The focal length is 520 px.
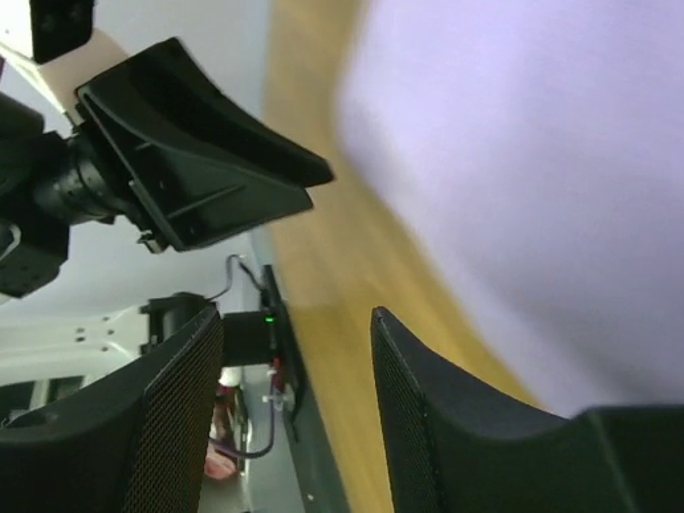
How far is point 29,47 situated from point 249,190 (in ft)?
0.403

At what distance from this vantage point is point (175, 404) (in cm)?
9.6

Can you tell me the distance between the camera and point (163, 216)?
0.270 metres

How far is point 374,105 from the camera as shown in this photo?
1.095 feet

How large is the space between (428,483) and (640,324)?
0.360 feet

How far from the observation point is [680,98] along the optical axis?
5.47 inches

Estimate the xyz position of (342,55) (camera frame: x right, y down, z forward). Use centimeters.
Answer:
(0.0, -15.2, 39.0)

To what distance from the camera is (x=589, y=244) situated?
170 mm

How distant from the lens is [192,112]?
273 millimetres

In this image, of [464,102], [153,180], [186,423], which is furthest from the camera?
[153,180]

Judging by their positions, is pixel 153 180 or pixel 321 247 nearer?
pixel 153 180

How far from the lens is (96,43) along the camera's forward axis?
0.258m

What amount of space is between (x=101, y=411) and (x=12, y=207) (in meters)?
0.296

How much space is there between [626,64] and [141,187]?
215mm

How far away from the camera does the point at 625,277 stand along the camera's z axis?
0.516 feet

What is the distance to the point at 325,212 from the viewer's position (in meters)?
0.442

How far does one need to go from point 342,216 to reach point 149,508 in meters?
0.328

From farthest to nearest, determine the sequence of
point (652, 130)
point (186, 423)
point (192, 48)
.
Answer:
point (192, 48) > point (652, 130) > point (186, 423)

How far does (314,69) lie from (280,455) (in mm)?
459

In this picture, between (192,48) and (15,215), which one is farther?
(192,48)

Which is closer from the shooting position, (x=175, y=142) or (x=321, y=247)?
(x=175, y=142)

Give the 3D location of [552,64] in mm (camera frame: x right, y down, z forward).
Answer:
(73, -67, 182)

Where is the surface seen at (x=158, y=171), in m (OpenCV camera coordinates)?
(-0.094, -0.043, 0.260)
